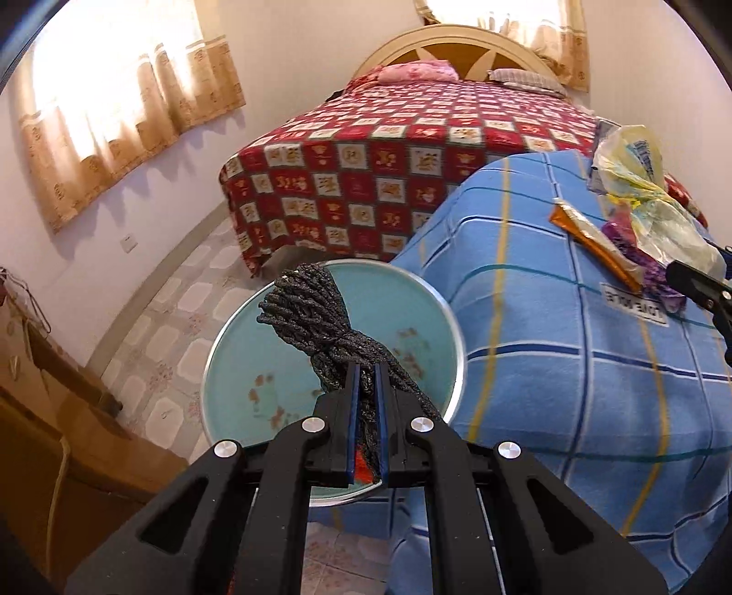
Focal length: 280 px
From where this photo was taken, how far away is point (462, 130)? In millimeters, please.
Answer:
588 millimeters
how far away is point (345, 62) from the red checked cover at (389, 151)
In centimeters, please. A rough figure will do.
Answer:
225 centimeters
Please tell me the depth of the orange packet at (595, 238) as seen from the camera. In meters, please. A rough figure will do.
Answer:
0.22 meters
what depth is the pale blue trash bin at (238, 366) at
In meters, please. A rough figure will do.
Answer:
0.26 meters
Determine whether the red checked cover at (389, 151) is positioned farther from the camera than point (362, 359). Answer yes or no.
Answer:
yes
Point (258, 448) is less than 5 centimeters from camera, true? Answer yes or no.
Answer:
no
